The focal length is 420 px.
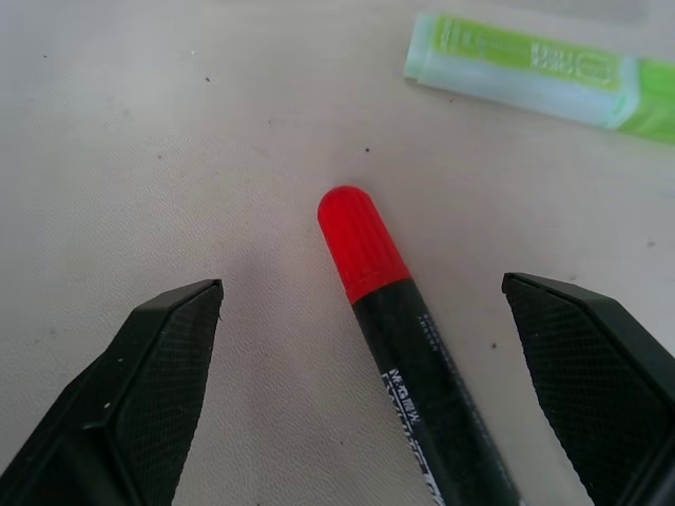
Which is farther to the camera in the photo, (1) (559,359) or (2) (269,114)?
(2) (269,114)

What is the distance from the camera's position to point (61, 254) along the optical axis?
0.129 meters

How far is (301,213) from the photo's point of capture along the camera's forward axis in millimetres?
138

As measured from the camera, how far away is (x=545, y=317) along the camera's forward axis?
3.26 inches

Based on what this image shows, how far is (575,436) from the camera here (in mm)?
74

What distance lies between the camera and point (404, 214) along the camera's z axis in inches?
5.49

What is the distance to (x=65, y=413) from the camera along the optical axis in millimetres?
57

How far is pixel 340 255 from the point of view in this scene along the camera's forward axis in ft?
0.399

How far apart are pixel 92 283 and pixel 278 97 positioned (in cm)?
9.0

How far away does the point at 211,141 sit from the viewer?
0.480 ft

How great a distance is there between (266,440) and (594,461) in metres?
0.076

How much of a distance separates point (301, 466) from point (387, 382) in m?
0.032

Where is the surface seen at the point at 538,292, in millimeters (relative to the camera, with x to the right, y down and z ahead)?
(43, 8, 85)

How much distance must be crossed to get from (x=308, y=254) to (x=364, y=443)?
58 mm

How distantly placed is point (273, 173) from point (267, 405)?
0.075 m

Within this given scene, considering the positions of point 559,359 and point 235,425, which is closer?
point 559,359

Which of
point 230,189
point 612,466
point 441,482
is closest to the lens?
point 612,466

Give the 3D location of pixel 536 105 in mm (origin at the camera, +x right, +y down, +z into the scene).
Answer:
(73, -52, 148)

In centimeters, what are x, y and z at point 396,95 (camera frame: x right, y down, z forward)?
(2.4, -5.9, 15.6)

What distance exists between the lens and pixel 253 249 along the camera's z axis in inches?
5.23

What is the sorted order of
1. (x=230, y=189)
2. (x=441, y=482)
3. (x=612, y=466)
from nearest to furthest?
1. (x=612, y=466)
2. (x=441, y=482)
3. (x=230, y=189)

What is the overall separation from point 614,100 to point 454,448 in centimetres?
12.7

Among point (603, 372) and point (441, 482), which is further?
point (441, 482)
